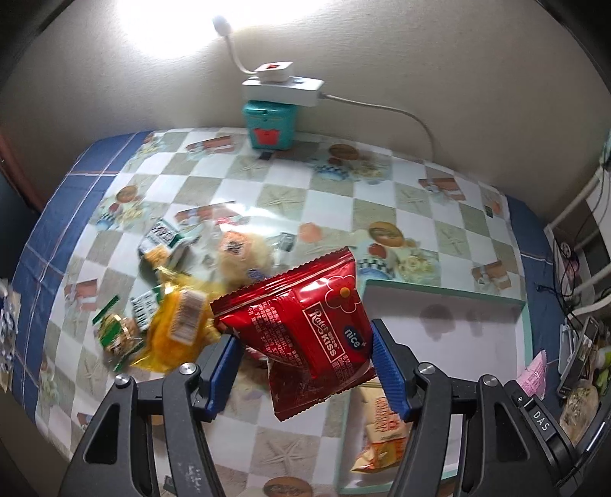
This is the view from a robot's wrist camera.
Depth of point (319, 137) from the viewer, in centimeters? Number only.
39.8
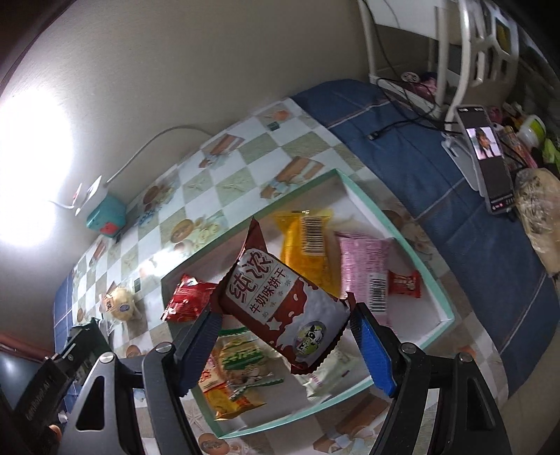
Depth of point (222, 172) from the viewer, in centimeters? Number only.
36.7
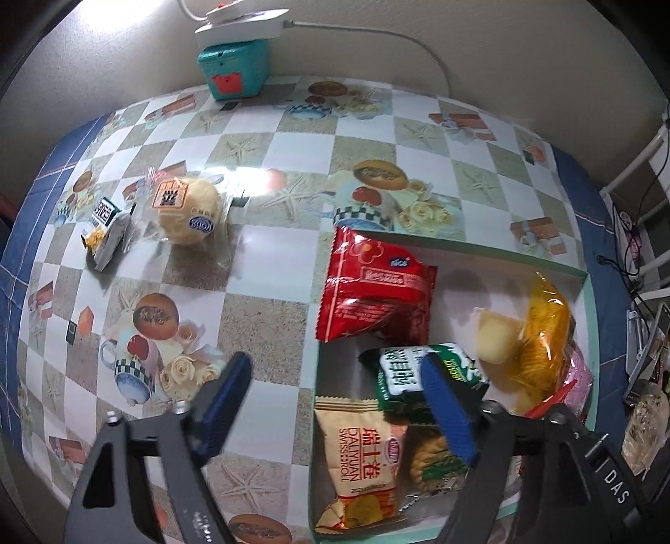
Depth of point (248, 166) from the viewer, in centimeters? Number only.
22.9
